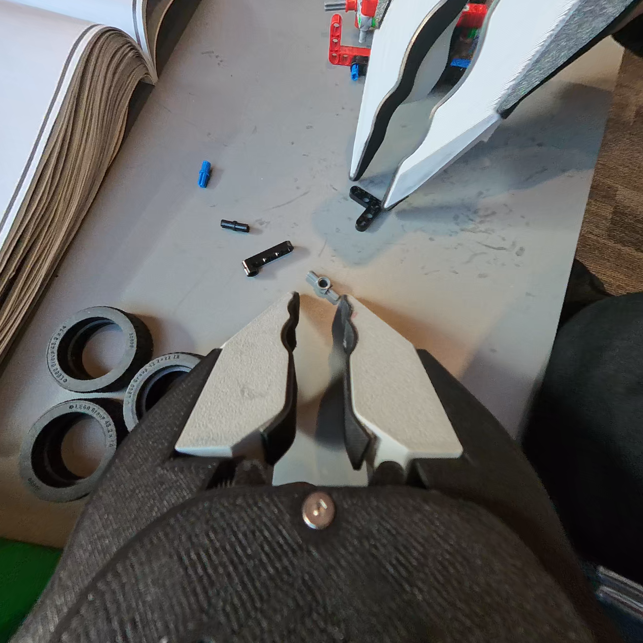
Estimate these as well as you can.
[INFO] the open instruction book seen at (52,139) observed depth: 13.5 cm.
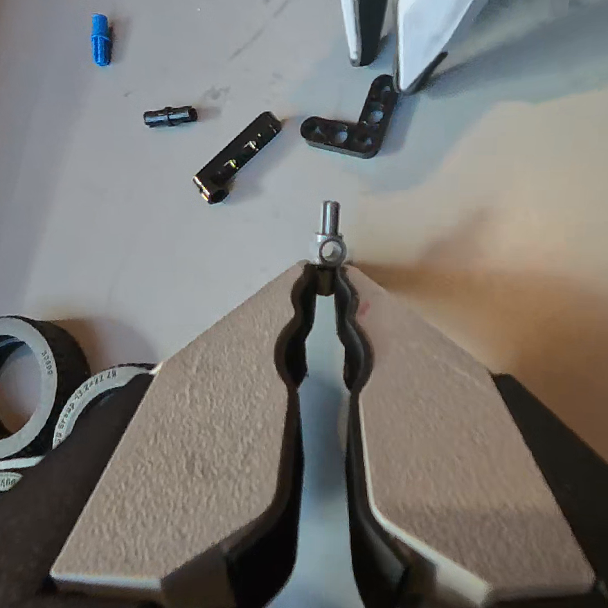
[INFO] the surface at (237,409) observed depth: 8.8 cm.
